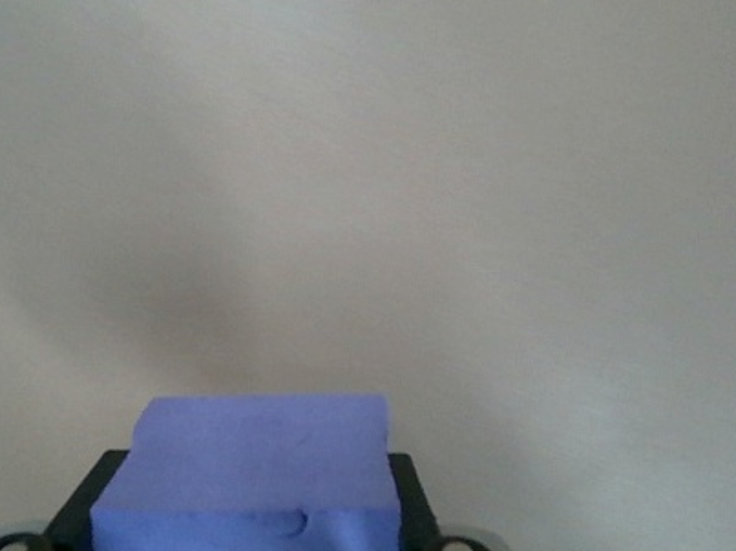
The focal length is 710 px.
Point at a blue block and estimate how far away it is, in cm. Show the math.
Pixel: (247, 515)
Endpoints: (95, 537), (397, 537)
Span in the image = 397 - 95 = 302 px
Actual span ≈ 5.4 cm
Distance from the camera = focal length * actual span / span in the image = 710 * 5.4 / 302 = 12.7 cm
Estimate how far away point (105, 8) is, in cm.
25.3
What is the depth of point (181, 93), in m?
0.26
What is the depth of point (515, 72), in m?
0.26
